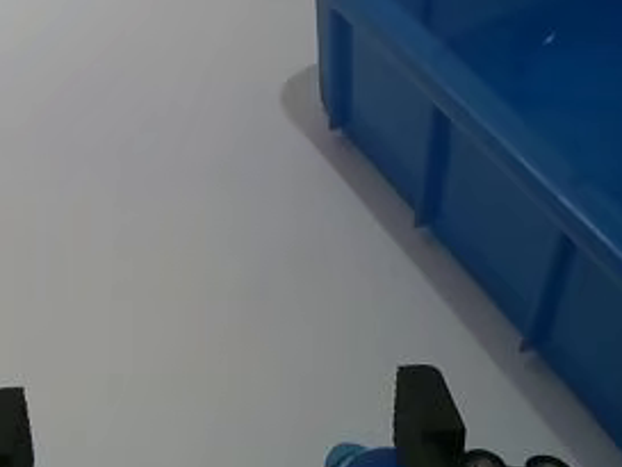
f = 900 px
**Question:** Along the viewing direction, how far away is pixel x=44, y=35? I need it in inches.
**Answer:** Close to 12.5in.

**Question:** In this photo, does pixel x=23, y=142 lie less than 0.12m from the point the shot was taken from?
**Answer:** no

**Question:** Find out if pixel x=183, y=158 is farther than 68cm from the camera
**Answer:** no

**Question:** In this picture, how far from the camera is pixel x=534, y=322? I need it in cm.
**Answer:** The camera is 23.1cm from pixel x=534, y=322.

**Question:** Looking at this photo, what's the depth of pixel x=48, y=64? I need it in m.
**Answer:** The depth is 0.308m.

